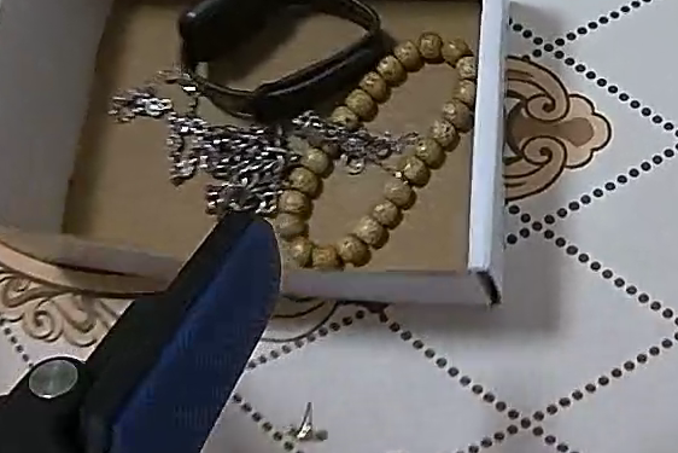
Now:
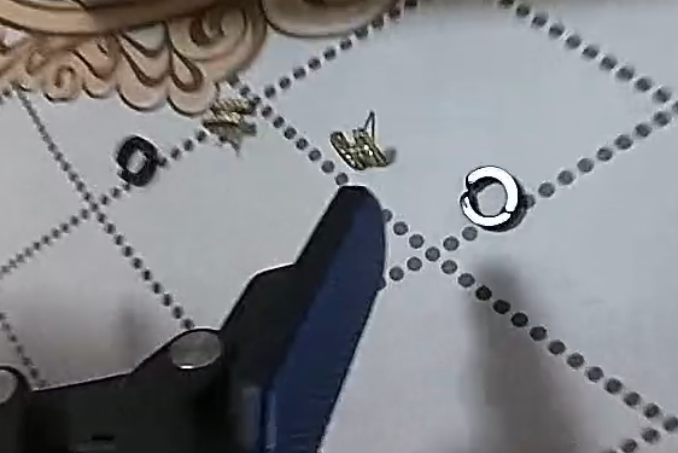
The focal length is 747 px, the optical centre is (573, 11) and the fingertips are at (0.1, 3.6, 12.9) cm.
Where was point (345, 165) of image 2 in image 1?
[290, 436]
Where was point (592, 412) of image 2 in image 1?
out of view
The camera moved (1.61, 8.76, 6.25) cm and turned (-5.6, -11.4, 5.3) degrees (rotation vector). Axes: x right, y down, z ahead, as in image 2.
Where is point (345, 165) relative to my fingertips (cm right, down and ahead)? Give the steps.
Same point in image 1: (290, 436)
Lens distortion: too large to triangulate
Depth ≈ 16.6 cm
Right of the camera ≈ -5.3 cm
Down from the camera ≈ 3.6 cm
From the fingertips = (right, down, depth) − fingertips = (-5.3, 3.6, 16.6) − (0.1, 3.6, 12.9) = (-5.4, 0.0, 3.7) cm
Between the fingers? no
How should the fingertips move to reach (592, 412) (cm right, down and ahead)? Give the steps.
Same point in image 1: out of view, so can't triangulate
Depth ≈ 13.5 cm
Right of the camera ≈ 0.4 cm
Down from the camera ≈ 8.1 cm
From the fingertips = (right, down, depth) − fingertips = (0.4, 8.1, 13.5) − (0.1, 3.6, 12.9) = (0.3, 4.5, 0.6) cm
Between the fingers? no
